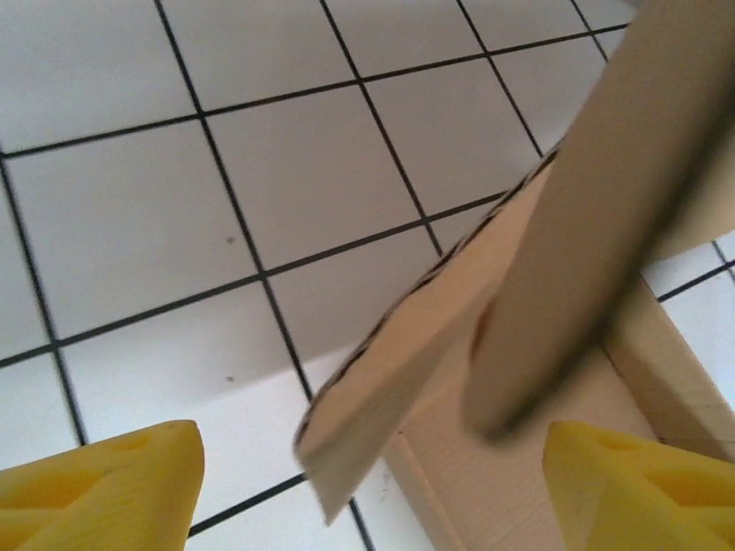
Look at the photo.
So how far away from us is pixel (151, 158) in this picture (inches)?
Its depth is about 9.5in.

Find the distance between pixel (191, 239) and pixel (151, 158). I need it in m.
Close to 0.051m.

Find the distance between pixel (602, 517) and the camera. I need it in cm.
Pixel (602, 517) sits about 7.3cm away.

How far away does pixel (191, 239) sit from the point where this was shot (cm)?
Estimated at 23.5cm.

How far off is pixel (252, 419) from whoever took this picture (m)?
The depth is 0.218m.

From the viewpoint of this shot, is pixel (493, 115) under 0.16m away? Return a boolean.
False

